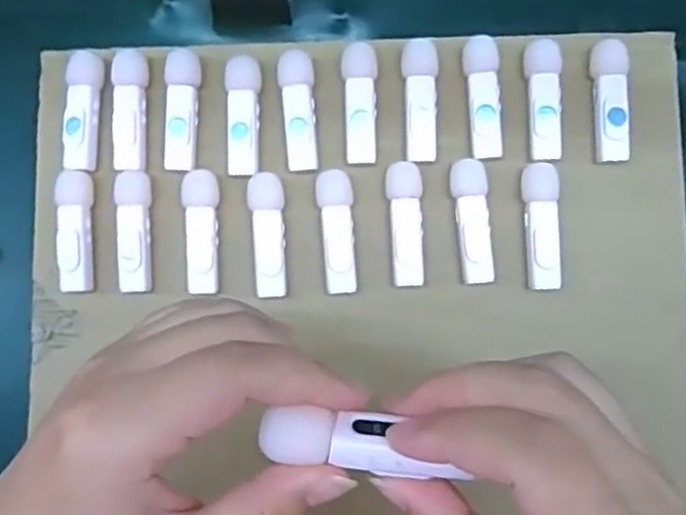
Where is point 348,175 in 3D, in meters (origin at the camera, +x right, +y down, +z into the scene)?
(0.003, -0.043, 0.375)

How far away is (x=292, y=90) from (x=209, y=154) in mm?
57

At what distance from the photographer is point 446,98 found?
1.242 feet

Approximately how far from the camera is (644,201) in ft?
1.228

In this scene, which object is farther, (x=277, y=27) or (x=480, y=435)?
(x=277, y=27)

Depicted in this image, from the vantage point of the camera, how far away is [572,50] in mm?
377

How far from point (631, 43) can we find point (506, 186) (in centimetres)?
10.3

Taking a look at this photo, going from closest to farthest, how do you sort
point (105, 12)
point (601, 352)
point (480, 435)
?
point (480, 435) → point (601, 352) → point (105, 12)

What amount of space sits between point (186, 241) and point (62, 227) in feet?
0.213

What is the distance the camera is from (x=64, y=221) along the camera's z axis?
37.3 cm

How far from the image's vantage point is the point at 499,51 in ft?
1.237

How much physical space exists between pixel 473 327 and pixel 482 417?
18.7cm

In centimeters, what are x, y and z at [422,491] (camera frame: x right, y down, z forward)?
(2.4, 7.0, 21.1)

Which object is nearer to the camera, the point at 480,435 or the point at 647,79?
the point at 480,435

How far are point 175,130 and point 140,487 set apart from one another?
9.07 inches

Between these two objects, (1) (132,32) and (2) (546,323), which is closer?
(2) (546,323)

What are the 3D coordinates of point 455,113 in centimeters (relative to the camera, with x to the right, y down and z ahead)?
(6.0, -7.7, 37.9)

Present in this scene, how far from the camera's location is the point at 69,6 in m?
0.408

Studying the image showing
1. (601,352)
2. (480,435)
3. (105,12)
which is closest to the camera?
(480,435)

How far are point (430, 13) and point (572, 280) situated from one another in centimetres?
16.5

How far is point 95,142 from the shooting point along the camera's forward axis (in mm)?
384

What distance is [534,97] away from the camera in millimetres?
372

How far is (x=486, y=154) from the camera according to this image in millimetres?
373
